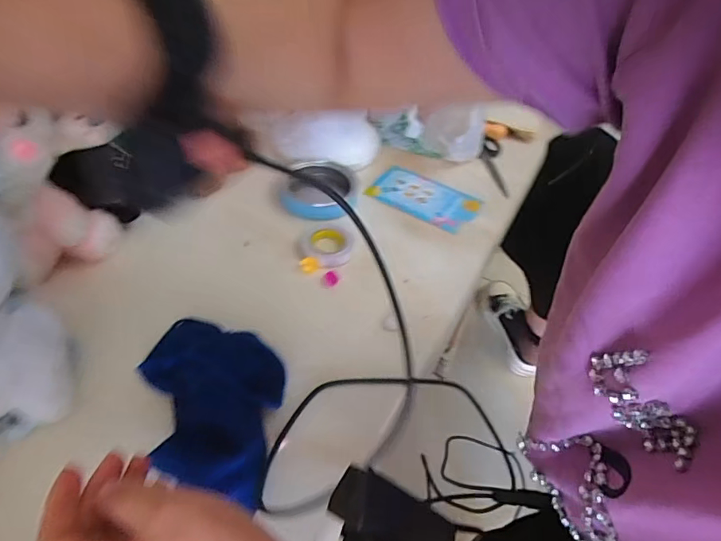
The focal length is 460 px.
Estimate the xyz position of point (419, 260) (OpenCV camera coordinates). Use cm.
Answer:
(7.1, -1.2, 54.4)

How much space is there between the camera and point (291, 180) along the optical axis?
0.586 m

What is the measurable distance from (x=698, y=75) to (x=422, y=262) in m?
0.398

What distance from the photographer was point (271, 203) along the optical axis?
57.4cm

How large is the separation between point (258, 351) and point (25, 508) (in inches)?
7.73

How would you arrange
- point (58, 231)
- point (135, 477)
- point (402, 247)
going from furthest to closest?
point (402, 247), point (58, 231), point (135, 477)

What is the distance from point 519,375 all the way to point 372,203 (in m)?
0.596

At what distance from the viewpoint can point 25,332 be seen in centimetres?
34.7

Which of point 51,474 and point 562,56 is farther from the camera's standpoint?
point 51,474

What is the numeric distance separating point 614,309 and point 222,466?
0.271 m

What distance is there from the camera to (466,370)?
97.8 cm

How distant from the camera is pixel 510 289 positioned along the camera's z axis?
3.607 ft

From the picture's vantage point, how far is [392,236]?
563mm

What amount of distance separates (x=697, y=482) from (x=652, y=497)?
2.0 centimetres

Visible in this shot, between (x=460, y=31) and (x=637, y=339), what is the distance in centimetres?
15.7

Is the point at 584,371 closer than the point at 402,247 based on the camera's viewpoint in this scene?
Yes

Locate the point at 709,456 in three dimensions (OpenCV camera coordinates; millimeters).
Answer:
(151, 81, 198)

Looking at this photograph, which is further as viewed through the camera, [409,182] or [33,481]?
[409,182]

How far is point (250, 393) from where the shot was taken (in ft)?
1.202

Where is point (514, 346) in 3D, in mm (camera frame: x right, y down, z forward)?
(338, 167, 998)

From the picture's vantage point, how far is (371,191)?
62.6 cm

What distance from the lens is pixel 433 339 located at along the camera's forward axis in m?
0.473

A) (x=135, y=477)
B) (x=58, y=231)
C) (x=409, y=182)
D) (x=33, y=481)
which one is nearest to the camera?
(x=135, y=477)
